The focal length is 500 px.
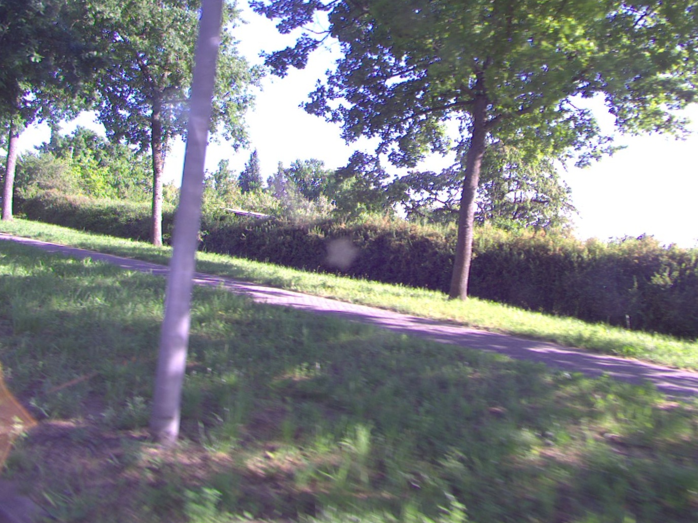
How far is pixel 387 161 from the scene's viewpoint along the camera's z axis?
14088mm

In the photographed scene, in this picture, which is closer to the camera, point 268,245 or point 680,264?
point 680,264

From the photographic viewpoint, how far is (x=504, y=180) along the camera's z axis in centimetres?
2347

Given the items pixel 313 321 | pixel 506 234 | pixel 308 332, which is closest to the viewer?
pixel 308 332

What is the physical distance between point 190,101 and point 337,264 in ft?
54.0

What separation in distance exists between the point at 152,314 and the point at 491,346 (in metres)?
5.01

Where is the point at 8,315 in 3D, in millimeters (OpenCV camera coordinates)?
(-4007, 619, 6372)

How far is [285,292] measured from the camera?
37.3ft

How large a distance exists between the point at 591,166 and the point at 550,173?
1268 centimetres

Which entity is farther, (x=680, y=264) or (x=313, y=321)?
(x=680, y=264)

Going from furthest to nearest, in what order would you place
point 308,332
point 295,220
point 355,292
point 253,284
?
point 295,220, point 253,284, point 355,292, point 308,332

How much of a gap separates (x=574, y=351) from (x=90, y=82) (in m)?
9.68

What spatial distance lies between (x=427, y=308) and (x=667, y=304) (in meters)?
6.55

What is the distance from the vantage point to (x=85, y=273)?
33.8ft

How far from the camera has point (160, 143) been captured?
19123mm

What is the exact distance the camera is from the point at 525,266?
14.7 metres

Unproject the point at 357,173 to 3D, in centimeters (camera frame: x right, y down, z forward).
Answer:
(26, -239, 1404)

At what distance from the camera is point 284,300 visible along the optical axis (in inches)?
395

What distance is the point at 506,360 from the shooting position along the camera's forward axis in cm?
644

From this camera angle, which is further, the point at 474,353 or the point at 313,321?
the point at 313,321

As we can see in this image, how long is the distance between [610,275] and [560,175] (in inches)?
495

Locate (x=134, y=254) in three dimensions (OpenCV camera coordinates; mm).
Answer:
(-6523, -213, 16095)

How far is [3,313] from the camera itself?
6335mm
